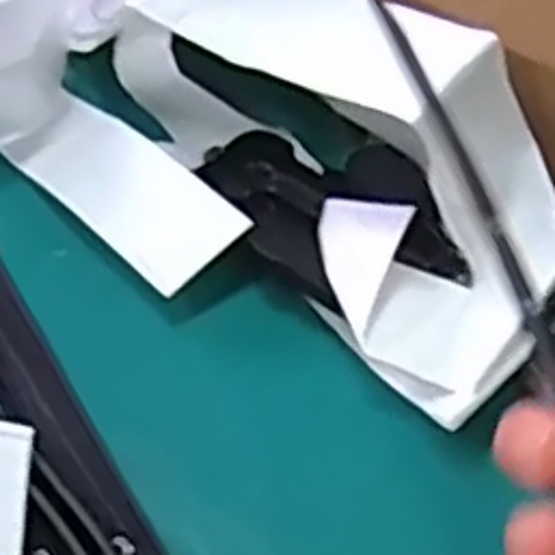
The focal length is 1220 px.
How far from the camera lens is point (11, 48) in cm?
55.4

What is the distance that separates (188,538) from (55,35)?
26.9 centimetres

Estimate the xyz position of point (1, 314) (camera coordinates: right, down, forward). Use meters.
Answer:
(-0.108, 0.015, 0.485)

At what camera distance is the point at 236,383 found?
477 mm

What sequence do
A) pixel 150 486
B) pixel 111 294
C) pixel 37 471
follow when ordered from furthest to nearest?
pixel 111 294
pixel 150 486
pixel 37 471

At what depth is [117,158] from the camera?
53.5 centimetres

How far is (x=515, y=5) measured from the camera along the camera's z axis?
1.501ft

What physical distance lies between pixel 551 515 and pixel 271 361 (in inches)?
9.25

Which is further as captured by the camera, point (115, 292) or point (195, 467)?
point (115, 292)

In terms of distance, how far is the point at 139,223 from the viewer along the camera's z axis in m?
0.504

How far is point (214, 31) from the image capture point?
48.6 centimetres

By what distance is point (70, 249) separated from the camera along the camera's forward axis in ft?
1.733

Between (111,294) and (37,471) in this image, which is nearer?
(37,471)

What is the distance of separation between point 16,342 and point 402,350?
0.149 m

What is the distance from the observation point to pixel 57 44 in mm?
588

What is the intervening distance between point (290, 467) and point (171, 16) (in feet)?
0.609

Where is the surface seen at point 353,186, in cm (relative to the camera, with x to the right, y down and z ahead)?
(3.2, -3.8, 52.0)

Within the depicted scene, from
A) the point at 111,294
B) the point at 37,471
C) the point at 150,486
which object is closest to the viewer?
the point at 37,471

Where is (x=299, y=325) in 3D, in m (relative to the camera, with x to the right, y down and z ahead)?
(0.009, 0.019, 0.493)

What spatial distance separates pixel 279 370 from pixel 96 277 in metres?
0.092

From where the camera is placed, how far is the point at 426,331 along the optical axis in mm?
455

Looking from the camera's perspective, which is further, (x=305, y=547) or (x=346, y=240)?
(x=346, y=240)

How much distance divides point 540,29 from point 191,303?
6.84 inches
